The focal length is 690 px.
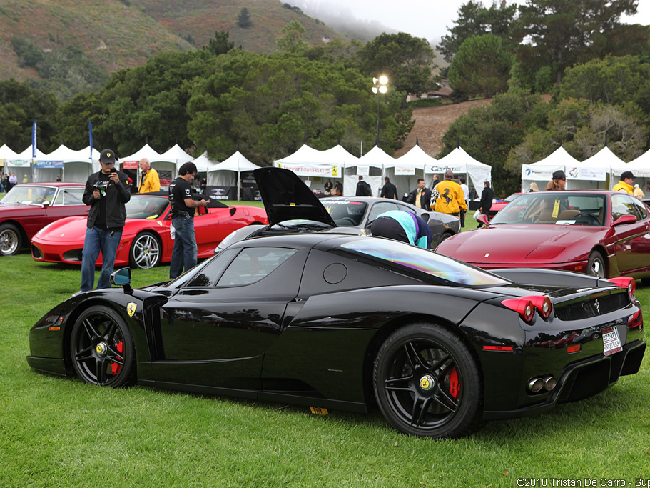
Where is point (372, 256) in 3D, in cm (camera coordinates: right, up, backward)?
(28, -8, -413)

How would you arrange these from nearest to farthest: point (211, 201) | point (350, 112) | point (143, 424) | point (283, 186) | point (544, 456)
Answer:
point (544, 456)
point (143, 424)
point (283, 186)
point (211, 201)
point (350, 112)

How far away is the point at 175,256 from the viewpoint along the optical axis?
32.7 feet

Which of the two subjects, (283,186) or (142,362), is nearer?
(142,362)

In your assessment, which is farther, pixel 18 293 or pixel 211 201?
pixel 211 201

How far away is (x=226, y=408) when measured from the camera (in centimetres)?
433

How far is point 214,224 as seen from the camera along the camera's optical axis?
507 inches

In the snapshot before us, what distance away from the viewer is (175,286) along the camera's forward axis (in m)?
4.86

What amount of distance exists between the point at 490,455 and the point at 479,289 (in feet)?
3.01

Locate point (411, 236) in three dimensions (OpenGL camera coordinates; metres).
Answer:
(0.86, 0.08, -6.85)

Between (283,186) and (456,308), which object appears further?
(283,186)

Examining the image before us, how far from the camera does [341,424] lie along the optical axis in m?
4.00

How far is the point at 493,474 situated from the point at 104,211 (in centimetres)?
660

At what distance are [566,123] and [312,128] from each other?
836 inches

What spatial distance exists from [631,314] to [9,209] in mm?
12384

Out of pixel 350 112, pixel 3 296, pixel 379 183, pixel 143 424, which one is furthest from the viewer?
pixel 350 112

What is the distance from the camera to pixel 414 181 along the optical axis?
5125cm

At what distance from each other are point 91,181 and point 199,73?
65500 millimetres

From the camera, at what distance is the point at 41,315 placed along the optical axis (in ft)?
25.6

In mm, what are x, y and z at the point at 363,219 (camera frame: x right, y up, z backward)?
(621, 390, -11023)

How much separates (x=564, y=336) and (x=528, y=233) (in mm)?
5367

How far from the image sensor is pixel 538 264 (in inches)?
311

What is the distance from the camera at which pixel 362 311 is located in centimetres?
383
